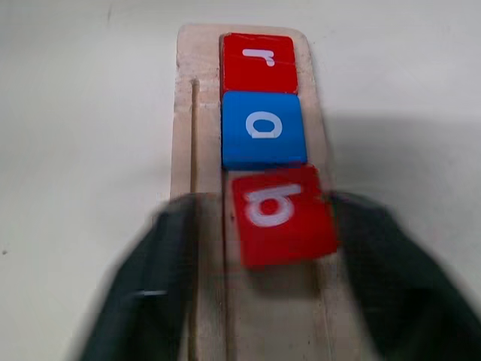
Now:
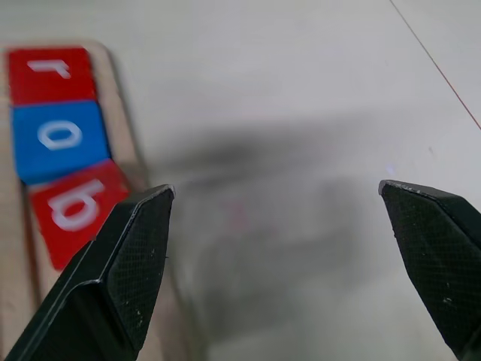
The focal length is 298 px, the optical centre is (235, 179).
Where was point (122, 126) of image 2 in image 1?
[317, 126]
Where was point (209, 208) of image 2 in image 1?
hidden
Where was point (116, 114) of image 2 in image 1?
[314, 113]
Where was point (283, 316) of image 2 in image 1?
out of view
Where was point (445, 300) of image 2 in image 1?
on the gripper
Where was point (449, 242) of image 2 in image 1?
on the gripper
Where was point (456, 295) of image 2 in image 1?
on the gripper
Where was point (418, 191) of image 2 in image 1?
on the gripper
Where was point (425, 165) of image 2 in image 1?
out of view
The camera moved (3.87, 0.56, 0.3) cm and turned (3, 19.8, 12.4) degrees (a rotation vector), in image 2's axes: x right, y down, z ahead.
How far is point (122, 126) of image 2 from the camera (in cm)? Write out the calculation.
In image 1: (317, 126)
Lens distortion: small
With the camera's turn undone = (317, 126) rotated by (-3, -19.8, -12.4) degrees = (201, 138)
Parallax in x = 201 − 122 = 79 px
Pixels from centre = 201 − 235 = -34 px
Depth = (focal length × move right − pixels from centre × move ahead) / parallax = (298 × 3.87 − (-34) × 0.3) / 79 = (1153.26 − (-10.2)) / 79 = 1163.46 / 79 = 14.7 cm
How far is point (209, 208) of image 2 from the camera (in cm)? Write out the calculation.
In image 1: hidden, so can't triangulate
Estimated depth ≈ 14.1 cm
